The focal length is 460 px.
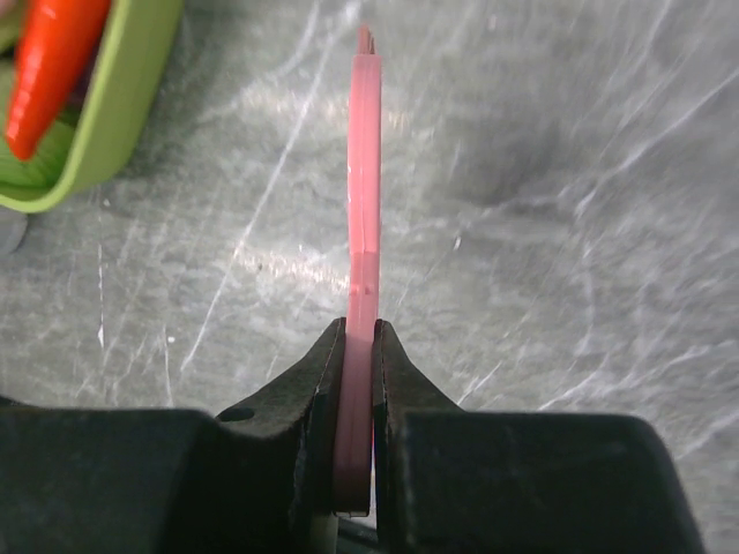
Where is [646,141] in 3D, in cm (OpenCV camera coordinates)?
(17.7, -8.8, 29.7)

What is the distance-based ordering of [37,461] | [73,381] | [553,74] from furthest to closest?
[73,381]
[553,74]
[37,461]

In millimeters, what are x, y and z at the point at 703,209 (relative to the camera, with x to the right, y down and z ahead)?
(215, -43, 297)

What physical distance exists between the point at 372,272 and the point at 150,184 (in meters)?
0.343

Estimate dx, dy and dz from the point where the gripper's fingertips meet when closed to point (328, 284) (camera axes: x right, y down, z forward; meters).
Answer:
(-0.036, -0.010, 0.233)

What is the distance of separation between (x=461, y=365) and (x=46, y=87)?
0.356 meters

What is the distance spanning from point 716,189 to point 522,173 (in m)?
0.122

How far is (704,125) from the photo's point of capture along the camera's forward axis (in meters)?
0.286

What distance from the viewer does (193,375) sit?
44.3 centimetres

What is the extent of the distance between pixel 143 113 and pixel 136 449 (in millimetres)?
419

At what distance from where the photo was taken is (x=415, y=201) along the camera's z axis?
1.137ft

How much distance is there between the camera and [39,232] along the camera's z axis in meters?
0.457

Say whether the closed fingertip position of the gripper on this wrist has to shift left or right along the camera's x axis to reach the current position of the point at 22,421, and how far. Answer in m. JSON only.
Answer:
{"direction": "left", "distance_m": 0.021}

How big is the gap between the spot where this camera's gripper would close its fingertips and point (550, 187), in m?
0.226

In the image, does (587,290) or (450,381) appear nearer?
(587,290)

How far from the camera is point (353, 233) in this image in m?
0.146

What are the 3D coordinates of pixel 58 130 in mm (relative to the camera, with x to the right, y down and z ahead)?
(-250, -112, 351)

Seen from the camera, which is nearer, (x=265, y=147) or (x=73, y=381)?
(x=265, y=147)

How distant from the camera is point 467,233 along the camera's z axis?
34.1 centimetres

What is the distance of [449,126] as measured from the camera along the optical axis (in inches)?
12.91

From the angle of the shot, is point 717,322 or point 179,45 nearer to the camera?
point 717,322

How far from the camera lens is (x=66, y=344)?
0.482 meters

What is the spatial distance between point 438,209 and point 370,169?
208 millimetres

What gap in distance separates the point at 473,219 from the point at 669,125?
5.45 inches

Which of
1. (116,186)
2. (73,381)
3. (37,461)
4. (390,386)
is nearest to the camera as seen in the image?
(37,461)

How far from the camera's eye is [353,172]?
0.465ft

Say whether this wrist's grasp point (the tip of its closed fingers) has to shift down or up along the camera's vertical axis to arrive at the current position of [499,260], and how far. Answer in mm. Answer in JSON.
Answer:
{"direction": "up", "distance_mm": 29}
